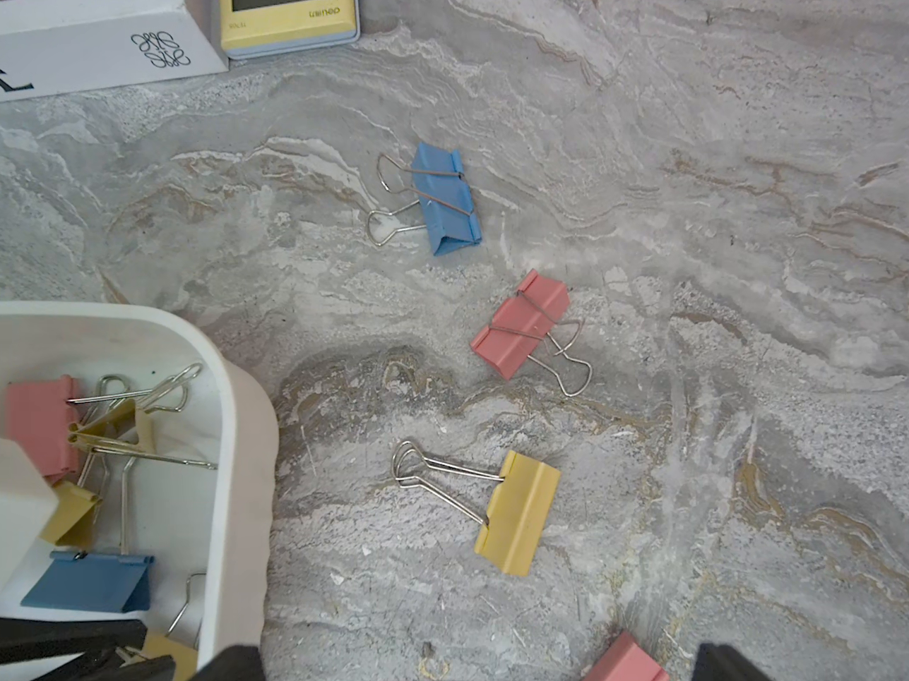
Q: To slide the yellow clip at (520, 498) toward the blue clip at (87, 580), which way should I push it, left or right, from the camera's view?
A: left
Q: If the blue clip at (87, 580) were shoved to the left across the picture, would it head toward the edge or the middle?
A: the edge
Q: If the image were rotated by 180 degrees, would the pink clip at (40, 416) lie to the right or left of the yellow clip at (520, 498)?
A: right
